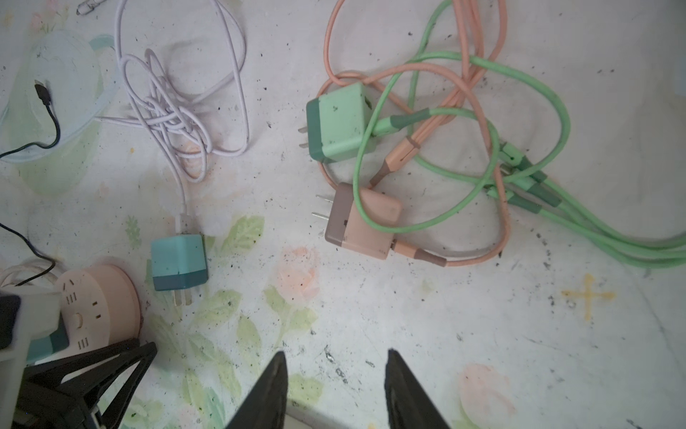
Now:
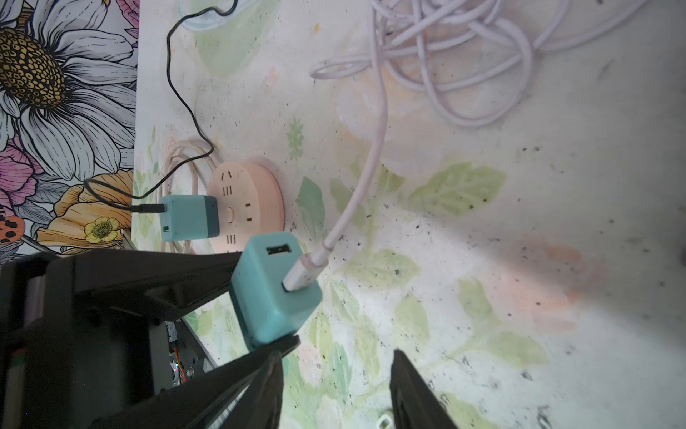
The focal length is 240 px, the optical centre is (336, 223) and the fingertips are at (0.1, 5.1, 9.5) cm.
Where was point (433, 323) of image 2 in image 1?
[260, 328]
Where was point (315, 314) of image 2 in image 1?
[184, 372]
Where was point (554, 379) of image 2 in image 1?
[323, 326]
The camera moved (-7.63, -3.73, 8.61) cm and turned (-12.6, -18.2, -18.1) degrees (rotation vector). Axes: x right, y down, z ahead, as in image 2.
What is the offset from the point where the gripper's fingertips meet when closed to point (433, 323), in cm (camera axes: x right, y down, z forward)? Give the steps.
Match in image 1: (260, 328)
Lens distortion: small
Without the rotation = (260, 328) rotated by (12.6, 18.2, 18.1) degrees = (322, 252)
Disparity in x = 322 − 433 = -111 px
Pixels from centre = 322 − 336 = -14 px
Depth = (focal length × move right − pixels from centre × move ahead) ÷ disparity = (240 × (-7.63) − (-14) × 8.61) ÷ (-111) = (-1831.2 − (-120.54)) ÷ (-111) = -1710.66 ÷ (-111) = 15.4 cm
Right of the camera ≈ 6.2 cm
Down from the camera ≈ 6.0 cm
Offset = (right, down, depth) − fingertips = (6.2, 6.0, 15.4) − (0.1, 5.1, 9.5) = (6.1, 0.9, 5.9) cm
Between the fingers? no
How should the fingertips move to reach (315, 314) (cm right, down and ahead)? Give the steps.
Match in image 1: (184, 372)
Lens distortion: small
Without the rotation = (184, 372) rotated by (12.6, 18.2, 18.1) degrees = (260, 261)
Disparity in x = 260 − 315 = -55 px
Pixels from centre = 260 − 336 = -76 px
Depth = (focal length × move right − pixels from centre × move ahead) ÷ disparity = (240 × (-7.63) − (-76) × 8.61) ÷ (-55) = (-1831.2 − (-654.36)) ÷ (-55) = -1176.84 ÷ (-55) = 21.4 cm
Right of the camera ≈ -1.9 cm
Down from the camera ≈ 7.5 cm
Offset = (right, down, depth) − fingertips = (-1.9, 7.5, 21.4) − (0.1, 5.1, 9.5) = (-2.0, 2.4, 11.9) cm
Between the fingers? no
